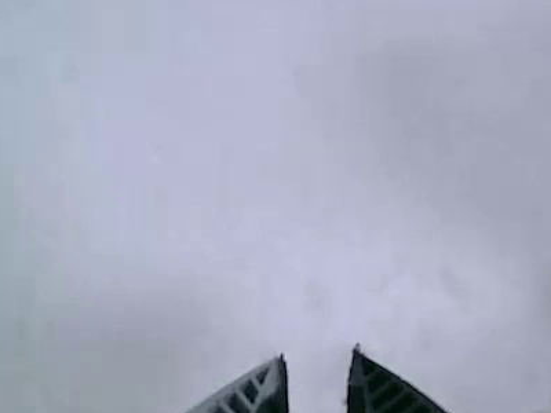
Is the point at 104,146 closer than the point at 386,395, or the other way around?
the point at 386,395

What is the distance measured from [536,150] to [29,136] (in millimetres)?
184

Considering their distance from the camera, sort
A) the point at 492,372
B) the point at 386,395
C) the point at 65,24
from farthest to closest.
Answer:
the point at 65,24
the point at 492,372
the point at 386,395

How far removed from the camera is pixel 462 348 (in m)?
0.191

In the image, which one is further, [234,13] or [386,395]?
[234,13]

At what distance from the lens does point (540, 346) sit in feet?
0.619

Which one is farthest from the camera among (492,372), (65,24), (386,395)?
(65,24)

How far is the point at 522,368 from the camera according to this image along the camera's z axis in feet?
0.612

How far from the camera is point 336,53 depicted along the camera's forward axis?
241 mm

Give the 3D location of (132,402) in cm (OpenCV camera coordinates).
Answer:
(-4.5, 6.2, 19.7)

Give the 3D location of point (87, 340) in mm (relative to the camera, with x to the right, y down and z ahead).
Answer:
(-61, 44, 207)

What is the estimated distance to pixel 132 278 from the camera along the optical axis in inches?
8.41

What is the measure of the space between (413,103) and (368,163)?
0.095 ft

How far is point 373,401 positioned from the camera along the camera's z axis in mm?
111

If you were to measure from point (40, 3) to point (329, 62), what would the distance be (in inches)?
4.75

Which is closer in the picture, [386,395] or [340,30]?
[386,395]

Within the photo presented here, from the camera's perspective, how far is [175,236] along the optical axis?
0.218 m

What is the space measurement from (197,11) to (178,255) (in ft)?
0.335

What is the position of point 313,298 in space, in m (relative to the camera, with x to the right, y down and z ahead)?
(0.012, 0.030, 0.204)

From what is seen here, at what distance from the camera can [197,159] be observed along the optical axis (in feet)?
0.752

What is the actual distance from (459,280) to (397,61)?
0.288 ft

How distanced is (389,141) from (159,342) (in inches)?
4.16

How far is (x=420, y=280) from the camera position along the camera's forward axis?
202 mm
